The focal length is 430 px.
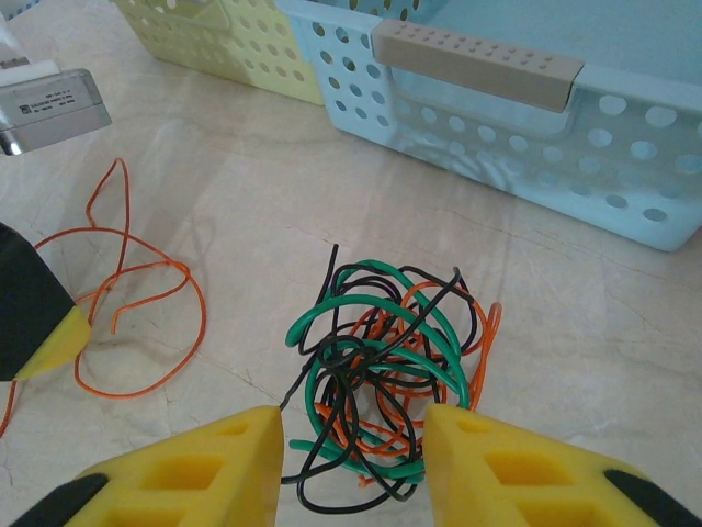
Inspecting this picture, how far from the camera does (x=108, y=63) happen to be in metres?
0.38

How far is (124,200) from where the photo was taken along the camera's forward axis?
27.4 cm

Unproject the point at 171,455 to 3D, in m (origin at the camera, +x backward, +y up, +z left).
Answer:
(-0.070, -0.031, 0.029)

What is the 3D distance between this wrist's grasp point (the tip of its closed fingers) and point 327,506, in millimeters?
87

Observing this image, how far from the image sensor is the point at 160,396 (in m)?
0.20

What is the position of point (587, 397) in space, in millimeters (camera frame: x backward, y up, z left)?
(-162, -50, -91)

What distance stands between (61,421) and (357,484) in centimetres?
14.3

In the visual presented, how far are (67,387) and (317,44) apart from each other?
208 mm

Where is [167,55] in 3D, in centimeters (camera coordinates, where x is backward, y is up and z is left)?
(-34.3, 16.8, 14.3)

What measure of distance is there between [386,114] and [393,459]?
16.2 centimetres

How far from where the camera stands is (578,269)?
18.9cm

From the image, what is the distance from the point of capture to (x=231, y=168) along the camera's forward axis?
0.885 feet

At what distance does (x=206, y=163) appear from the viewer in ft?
0.91

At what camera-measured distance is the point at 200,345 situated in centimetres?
20.7

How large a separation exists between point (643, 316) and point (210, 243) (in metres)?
0.21

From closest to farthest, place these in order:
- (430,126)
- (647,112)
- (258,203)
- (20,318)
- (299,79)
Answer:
(647,112)
(20,318)
(430,126)
(258,203)
(299,79)

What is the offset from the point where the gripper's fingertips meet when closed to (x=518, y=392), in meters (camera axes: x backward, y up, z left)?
(-0.075, -0.015, -0.066)

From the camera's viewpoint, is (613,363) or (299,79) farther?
(299,79)

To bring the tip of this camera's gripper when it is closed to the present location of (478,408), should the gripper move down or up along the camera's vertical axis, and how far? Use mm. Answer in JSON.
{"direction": "down", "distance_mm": 21}

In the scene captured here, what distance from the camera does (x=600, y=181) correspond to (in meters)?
0.17

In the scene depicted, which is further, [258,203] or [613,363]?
[258,203]

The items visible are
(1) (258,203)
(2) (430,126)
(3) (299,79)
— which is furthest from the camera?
(3) (299,79)

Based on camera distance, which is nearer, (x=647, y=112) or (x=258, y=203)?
(x=647, y=112)

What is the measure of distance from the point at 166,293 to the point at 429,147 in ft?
0.52

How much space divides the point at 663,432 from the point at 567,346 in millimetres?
41

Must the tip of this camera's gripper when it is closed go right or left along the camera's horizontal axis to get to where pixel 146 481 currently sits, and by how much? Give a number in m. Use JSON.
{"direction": "left", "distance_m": 0.031}

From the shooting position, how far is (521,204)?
0.21 meters
